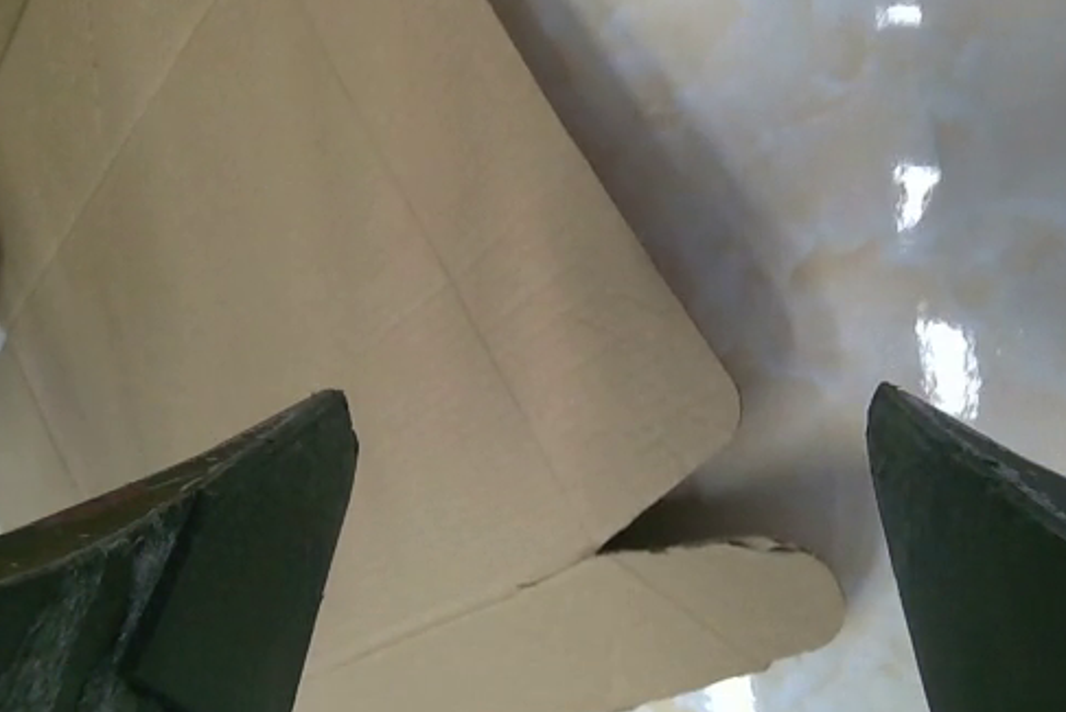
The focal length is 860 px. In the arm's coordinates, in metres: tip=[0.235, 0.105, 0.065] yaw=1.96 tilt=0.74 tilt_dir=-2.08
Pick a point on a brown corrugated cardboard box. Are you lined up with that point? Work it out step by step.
Brown corrugated cardboard box: at (268, 169)
Spot straight below the gripper: (691, 344)
Error right in the image: about -0.141 m
Error up in the image: about 0.020 m
Image right, in the arm's axes = (cos(yaw), sin(yaw)) = (cos(1.96), sin(1.96)) = (-0.379, 0.925)
Image up, in the arm's axes = (-sin(yaw), cos(yaw)) = (-0.925, -0.379)
Move = error right * image right + error up * image up = -0.141 * (-0.379, 0.925) + 0.020 * (-0.925, -0.379) = (0.035, -0.138) m
Goal = tip + move = (0.235, 0.105) + (0.035, -0.138) = (0.270, -0.033) m
Distance to move = sqrt(0.035^2 + (-0.138)^2) = 0.142 m
Lined up (within 0.02 m)? 0.142 >= 0.02, so no
